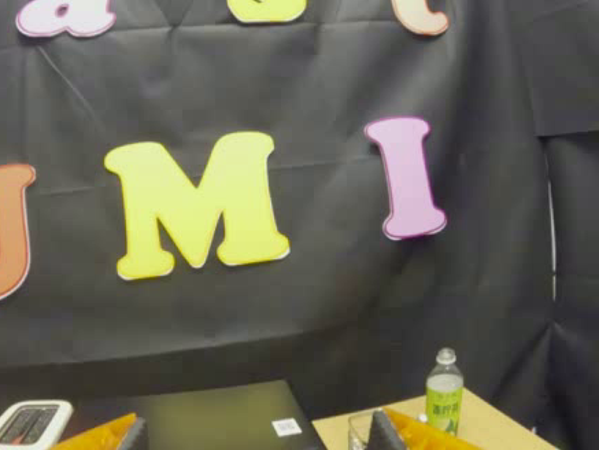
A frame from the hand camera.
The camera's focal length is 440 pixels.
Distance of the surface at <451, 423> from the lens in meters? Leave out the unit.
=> 0.623
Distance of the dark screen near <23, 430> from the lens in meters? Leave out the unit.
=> 0.495
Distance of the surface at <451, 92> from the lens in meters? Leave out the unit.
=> 0.990
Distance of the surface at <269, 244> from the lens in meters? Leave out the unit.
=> 0.897
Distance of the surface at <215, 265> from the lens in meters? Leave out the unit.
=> 0.866
